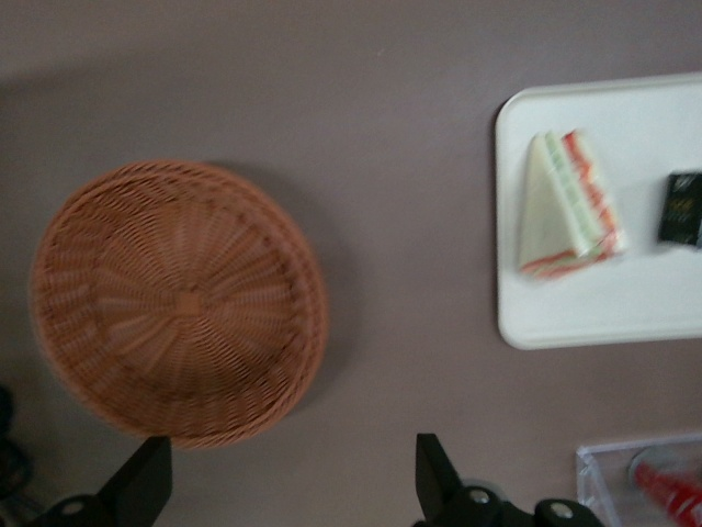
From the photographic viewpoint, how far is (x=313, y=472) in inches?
20.01

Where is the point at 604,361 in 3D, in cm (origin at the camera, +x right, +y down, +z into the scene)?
(28.1, 10.4, 47.3)

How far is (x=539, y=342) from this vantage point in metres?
0.468

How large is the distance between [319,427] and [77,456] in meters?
0.298

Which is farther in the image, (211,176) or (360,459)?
(360,459)

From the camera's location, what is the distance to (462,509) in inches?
3.78

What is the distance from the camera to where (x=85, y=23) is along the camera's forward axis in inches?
16.45

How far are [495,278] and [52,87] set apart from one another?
0.499 metres

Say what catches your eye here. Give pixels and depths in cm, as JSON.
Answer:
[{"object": "basket", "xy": [176, 302], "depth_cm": 46.0}, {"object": "sandwich", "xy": [570, 209], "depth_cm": 38.9}, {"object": "tray", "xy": [614, 307], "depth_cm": 45.9}]

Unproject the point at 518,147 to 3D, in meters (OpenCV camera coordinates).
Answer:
(0.166, -0.123, 0.429)

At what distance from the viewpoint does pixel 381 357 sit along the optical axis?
1.569 feet

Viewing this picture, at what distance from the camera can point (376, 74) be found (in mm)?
421

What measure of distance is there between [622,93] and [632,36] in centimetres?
5.2

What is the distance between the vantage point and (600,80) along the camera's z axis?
0.417 meters

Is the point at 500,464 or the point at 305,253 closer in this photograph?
the point at 305,253

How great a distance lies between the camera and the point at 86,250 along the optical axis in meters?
0.433

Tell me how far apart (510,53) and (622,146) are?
0.483 ft
